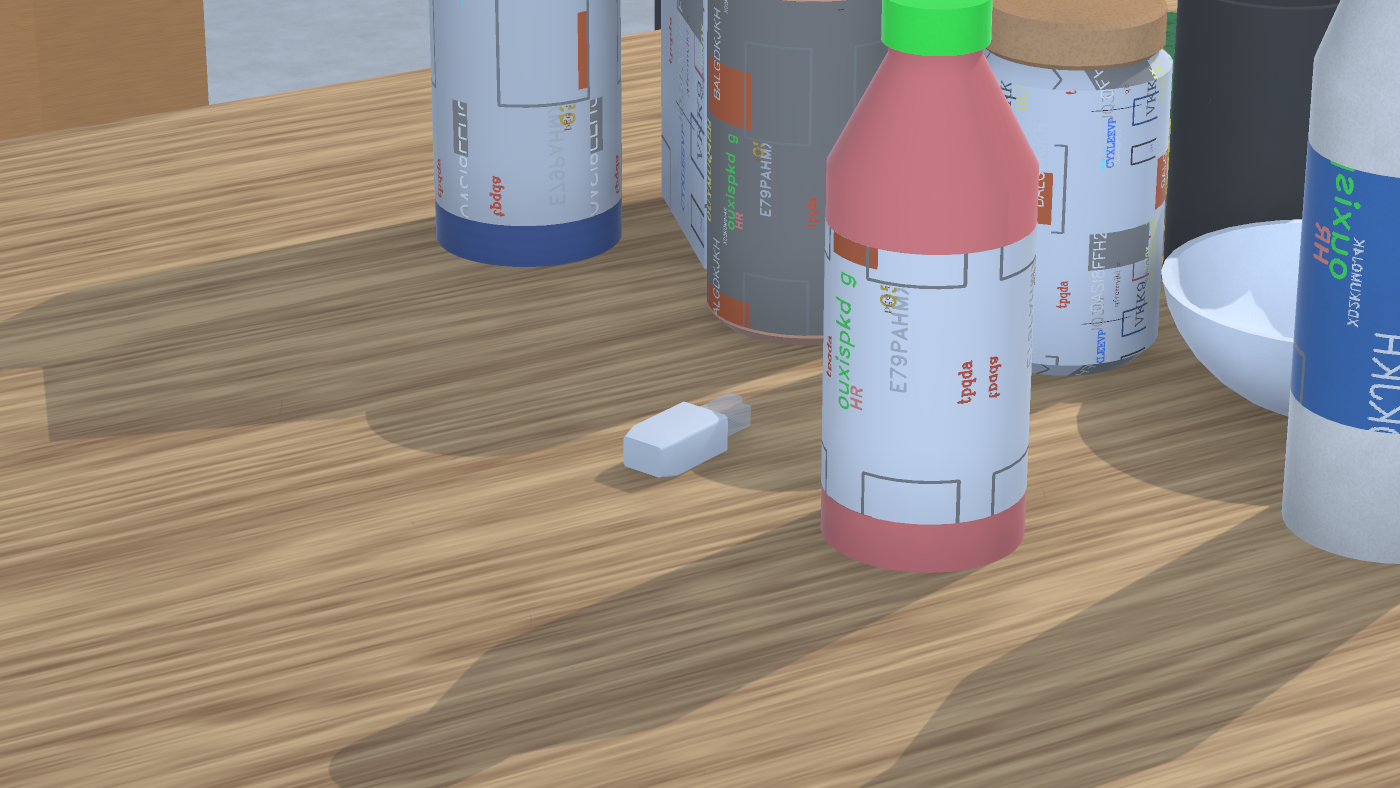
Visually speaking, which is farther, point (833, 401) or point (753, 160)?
point (753, 160)

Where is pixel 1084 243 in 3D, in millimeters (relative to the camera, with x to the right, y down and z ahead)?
(120, -47, 1111)

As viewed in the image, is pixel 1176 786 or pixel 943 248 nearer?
pixel 1176 786

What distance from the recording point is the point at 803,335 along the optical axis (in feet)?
3.78

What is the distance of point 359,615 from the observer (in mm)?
977

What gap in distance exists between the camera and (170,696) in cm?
93.4

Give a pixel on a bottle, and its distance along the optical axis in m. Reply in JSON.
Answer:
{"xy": [929, 303], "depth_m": 0.970}

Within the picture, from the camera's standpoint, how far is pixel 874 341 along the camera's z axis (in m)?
0.98

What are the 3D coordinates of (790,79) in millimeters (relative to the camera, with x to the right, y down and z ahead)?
(28, -99, 1119)

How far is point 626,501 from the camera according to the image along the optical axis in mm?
1046

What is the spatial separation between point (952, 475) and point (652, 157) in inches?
14.38

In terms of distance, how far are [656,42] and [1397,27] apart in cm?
54.5

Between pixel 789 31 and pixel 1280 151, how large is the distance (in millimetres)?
170

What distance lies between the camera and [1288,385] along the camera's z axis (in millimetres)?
1072

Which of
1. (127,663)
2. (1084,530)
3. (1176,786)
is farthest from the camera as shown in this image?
(1084,530)

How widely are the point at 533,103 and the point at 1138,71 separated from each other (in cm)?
21.6

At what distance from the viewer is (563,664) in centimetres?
95.1

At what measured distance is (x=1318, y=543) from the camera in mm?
1017
